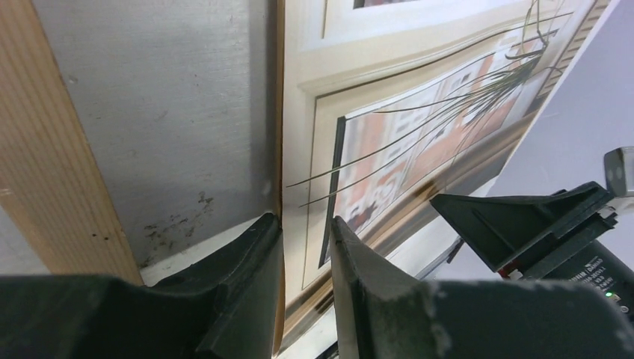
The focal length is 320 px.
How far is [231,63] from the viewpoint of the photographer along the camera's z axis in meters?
0.093

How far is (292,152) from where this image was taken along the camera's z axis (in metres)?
0.129

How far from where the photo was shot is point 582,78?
454mm

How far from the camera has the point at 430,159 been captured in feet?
0.808

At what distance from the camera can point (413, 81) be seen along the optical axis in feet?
0.519

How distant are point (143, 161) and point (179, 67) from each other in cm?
3.1

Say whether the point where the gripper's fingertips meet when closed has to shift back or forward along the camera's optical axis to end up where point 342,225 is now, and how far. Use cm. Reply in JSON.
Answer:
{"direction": "back", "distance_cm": 2.3}

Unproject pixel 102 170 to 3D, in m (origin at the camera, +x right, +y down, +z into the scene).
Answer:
(-0.059, -0.004, 0.089)

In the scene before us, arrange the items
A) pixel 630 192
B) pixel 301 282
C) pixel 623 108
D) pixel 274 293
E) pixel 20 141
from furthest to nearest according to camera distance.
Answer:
pixel 623 108, pixel 630 192, pixel 301 282, pixel 274 293, pixel 20 141

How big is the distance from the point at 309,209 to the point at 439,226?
1.082ft

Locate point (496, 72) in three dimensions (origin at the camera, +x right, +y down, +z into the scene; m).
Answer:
(0.130, -0.079, 0.230)

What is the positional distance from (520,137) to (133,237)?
0.465 metres

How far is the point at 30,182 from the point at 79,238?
21 mm

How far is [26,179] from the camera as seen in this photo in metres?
0.069

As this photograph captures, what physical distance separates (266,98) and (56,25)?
57mm

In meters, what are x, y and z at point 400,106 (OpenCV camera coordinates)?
(0.044, -0.039, 0.165)

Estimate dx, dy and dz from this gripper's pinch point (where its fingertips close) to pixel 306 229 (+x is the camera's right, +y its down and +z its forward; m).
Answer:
(0.001, 0.007, 0.021)

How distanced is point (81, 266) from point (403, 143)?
0.164 metres

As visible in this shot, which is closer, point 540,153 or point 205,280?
point 205,280

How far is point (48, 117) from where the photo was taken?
0.217ft

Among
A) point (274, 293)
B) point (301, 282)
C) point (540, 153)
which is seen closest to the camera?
point (274, 293)

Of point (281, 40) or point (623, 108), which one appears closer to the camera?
point (281, 40)

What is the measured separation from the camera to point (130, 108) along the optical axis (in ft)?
0.273

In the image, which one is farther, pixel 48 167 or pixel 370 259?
pixel 370 259

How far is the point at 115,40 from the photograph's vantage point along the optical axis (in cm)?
7.2

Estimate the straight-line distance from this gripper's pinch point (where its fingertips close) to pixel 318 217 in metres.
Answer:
0.023

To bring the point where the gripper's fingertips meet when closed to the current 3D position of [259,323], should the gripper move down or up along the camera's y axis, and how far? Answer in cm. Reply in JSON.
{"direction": "down", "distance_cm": 2.5}
